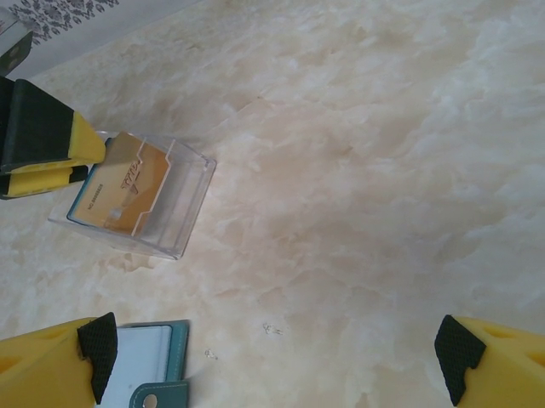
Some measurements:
Which lies at a shorter distance from the camera: point (389, 156) or point (126, 179)? Reply in plain English.
Point (389, 156) is closest.

Tell me: point (200, 382) or point (204, 182), which is nearer the camera? Reply in plain English.
Point (200, 382) is the nearer one.

Which has the lower depth value, point (193, 251) or point (187, 137)? Reply in plain English.
point (193, 251)

What's the straight distance from point (126, 179) over to point (187, 137)? Reply in plain English.
Roughly 9.5 cm in a straight line.

Under 70 cm from the camera, point (336, 121)? Yes or no?
Yes.

Tell me the distance between point (200, 382) and point (193, 251). Reply in plain English.
Somewhere around 10.8 cm.

For the log: distance between point (204, 182) and point (336, 121)? Reply in plain English.
About 14.0 cm, straight-line.

